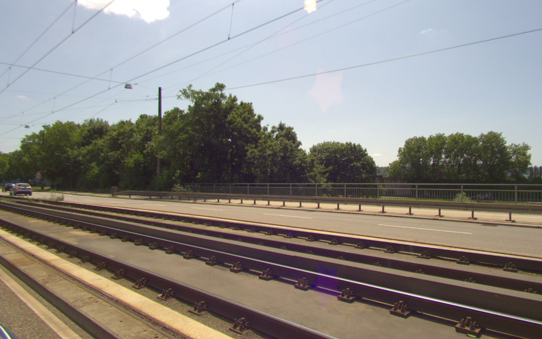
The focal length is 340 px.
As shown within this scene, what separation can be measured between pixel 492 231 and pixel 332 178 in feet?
197

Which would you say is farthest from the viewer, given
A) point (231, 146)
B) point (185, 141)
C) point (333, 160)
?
point (333, 160)

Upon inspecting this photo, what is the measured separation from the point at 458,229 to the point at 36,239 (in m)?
12.5

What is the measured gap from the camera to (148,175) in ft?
145

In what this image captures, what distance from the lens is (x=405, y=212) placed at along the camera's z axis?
57.4 ft

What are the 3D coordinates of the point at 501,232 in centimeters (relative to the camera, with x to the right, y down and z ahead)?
(727, 194, 1052)

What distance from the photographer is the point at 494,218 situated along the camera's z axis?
14044mm

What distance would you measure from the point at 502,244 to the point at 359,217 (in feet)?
25.8

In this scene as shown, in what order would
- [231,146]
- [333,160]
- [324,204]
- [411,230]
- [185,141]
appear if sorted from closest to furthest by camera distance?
[411,230] < [324,204] < [185,141] < [231,146] < [333,160]

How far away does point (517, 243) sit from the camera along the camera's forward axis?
8.52 meters

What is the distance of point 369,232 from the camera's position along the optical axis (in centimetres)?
1031

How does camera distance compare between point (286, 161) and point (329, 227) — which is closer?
point (329, 227)

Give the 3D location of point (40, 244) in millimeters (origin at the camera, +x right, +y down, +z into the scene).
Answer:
(-5452, 1735, 8428)

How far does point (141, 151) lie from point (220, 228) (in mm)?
37993

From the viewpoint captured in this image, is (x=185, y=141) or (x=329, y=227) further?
(x=185, y=141)

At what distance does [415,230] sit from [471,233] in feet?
5.25

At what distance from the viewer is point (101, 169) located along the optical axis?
58299 mm

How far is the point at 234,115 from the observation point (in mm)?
34801

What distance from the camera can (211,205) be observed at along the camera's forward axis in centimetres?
2504

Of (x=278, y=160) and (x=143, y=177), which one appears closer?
(x=278, y=160)

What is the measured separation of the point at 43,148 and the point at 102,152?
2241 cm

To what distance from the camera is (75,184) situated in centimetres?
7411

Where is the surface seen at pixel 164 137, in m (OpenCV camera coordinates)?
(-10.82, -3.14, 35.68)
